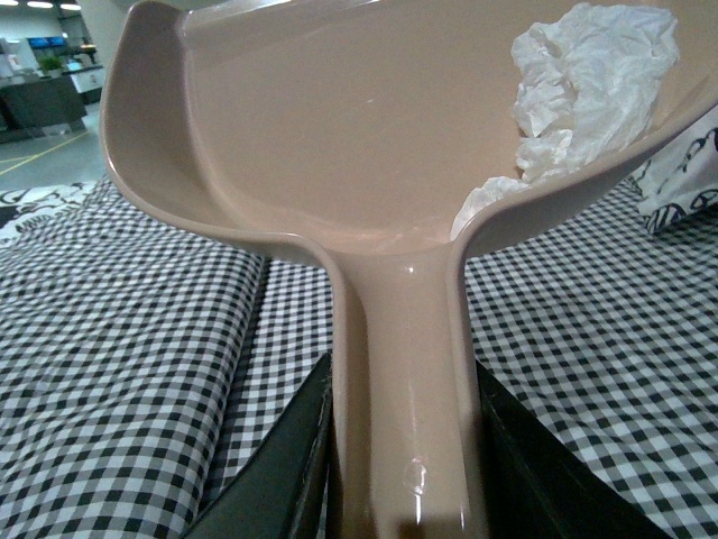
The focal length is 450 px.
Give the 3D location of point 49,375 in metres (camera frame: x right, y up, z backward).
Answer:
(-0.338, -0.109, -0.486)

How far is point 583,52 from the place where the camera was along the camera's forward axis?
15.4 centimetres

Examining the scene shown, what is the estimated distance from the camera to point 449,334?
0.09m

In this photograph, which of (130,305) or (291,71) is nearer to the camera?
(291,71)

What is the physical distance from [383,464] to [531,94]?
0.15 meters

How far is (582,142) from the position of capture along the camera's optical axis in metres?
0.14

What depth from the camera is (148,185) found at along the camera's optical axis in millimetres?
165

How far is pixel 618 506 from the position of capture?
0.203 feet

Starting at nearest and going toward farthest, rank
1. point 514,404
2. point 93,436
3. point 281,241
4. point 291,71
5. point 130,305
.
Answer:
point 514,404
point 281,241
point 291,71
point 93,436
point 130,305

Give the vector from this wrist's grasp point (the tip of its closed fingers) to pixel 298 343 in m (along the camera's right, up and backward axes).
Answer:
(-0.090, -0.070, -0.509)

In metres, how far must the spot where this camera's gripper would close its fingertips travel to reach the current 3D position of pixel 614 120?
0.10

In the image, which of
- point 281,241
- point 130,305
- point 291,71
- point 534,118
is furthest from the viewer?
point 130,305

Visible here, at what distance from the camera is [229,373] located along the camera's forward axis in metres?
0.52

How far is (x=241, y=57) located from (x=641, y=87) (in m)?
0.18

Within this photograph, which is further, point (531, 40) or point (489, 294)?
point (489, 294)

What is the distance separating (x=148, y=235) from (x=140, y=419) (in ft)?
1.61

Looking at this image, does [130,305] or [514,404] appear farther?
[130,305]

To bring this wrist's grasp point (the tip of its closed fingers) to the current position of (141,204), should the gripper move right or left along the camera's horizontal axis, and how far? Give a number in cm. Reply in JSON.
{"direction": "left", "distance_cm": 7.5}

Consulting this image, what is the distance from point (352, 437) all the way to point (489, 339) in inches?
19.63

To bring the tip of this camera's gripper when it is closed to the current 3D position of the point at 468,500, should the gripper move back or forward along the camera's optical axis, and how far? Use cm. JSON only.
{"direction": "back", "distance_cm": 2.6}

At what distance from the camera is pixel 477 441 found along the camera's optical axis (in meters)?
0.08

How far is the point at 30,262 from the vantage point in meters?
0.79

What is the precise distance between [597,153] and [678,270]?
60.6cm

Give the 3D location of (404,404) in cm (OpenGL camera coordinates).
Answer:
(0.9, -2.5, -8.7)

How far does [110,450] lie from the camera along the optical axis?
0.38m

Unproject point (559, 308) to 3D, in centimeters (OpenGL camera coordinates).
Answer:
(26.1, -4.2, -58.1)

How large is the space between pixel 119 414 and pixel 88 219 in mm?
683
